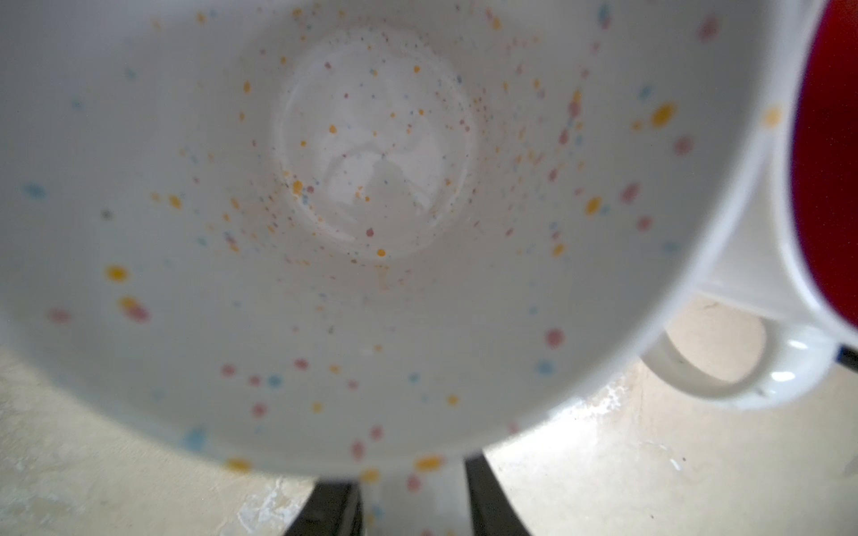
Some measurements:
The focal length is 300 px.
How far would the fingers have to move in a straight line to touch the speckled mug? 6.8 cm
